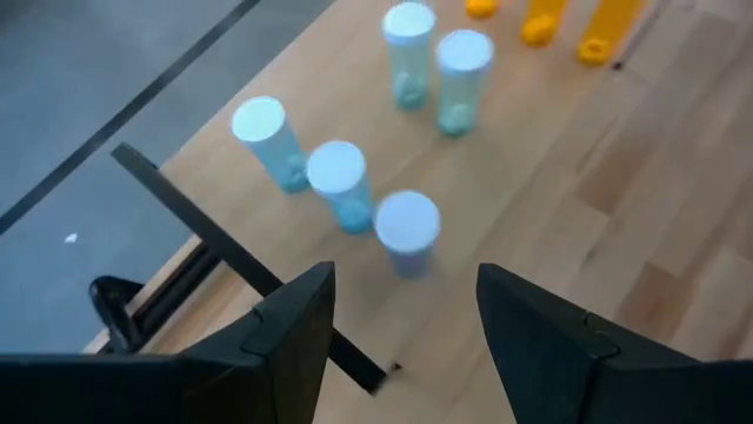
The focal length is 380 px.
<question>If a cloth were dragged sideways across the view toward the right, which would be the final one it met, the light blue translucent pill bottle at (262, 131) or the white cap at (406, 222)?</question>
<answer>the white cap</answer>
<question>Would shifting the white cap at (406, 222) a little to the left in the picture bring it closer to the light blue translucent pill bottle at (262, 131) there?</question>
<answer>yes</answer>
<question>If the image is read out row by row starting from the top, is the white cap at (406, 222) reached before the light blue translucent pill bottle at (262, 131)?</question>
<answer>no</answer>
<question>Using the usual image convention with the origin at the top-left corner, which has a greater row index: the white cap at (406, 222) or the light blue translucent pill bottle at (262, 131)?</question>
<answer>the white cap</answer>
